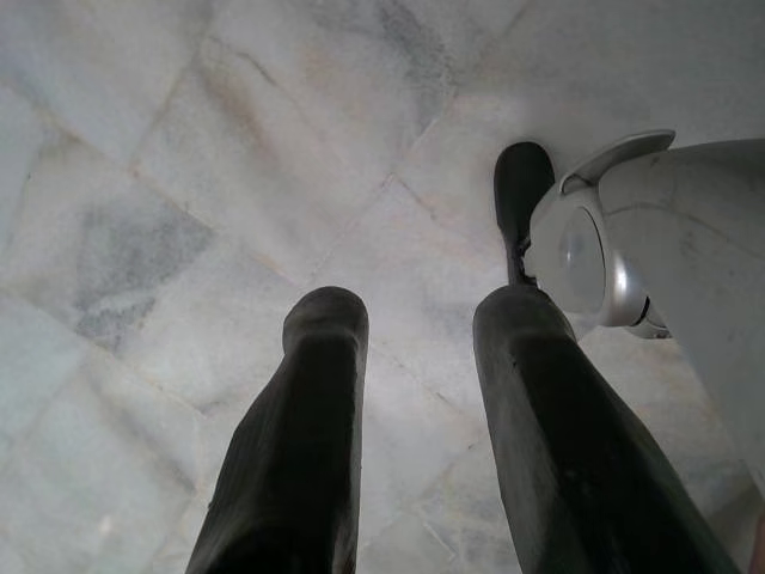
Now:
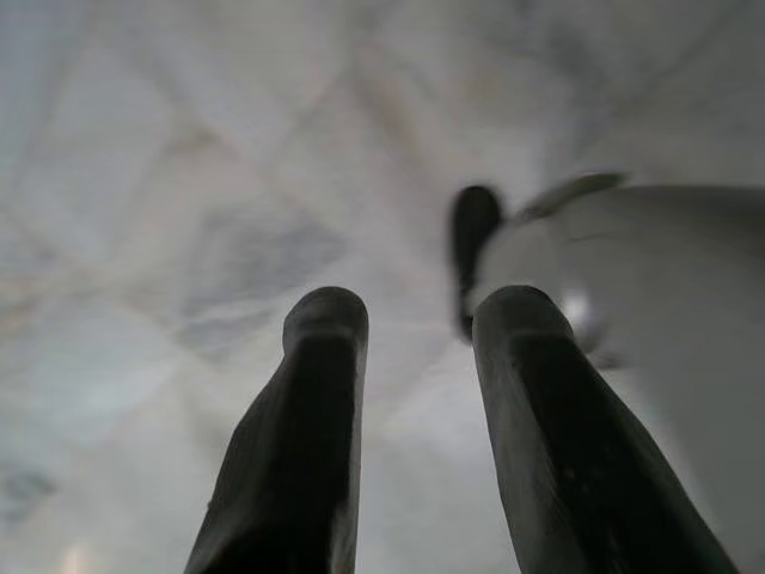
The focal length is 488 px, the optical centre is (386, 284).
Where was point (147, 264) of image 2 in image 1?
[38, 263]
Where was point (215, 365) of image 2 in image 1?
[113, 352]
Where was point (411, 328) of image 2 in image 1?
[284, 308]
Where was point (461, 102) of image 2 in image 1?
[302, 85]
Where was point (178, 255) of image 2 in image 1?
[64, 253]
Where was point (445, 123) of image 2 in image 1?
[288, 108]
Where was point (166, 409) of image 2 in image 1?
[77, 395]
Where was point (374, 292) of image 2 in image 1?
[245, 276]
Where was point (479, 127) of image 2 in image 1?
[322, 109]
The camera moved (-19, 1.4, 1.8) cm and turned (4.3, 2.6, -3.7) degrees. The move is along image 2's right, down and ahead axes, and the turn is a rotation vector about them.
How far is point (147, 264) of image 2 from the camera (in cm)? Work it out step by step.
Same point in image 1: (38, 263)
Lens distortion: small
With the camera's turn undone = (38, 263) rotated by (-4.3, -2.6, 3.7) degrees = (5, 276)
Shift in x = 5 - 147 = -142 px
Pixels from centre = 5 - 386 = -381 px
Depth = (focal length * move right - pixels from centre * move ahead) / shift = (488 * (-19) - (-381) * 1.8) / (-142) = (-9272 - (-685.8)) / (-142) = -8586.2 / (-142) = 60.5 cm
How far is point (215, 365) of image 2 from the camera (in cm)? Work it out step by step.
Same point in image 1: (113, 352)
Lens distortion: small
With the camera's turn undone = (113, 352) rotated by (-4.3, -2.6, 3.7) degrees = (74, 373)
Shift in x = 74 - 215 = -141 px
Pixels from centre = 74 - 386 = -312 px
Depth = (focal length * move right - pixels from centre * move ahead) / shift = (488 * (-19) - (-312) * 1.8) / (-141) = (-9272 - (-561.6)) / (-141) = -8710.4 / (-141) = 61.8 cm
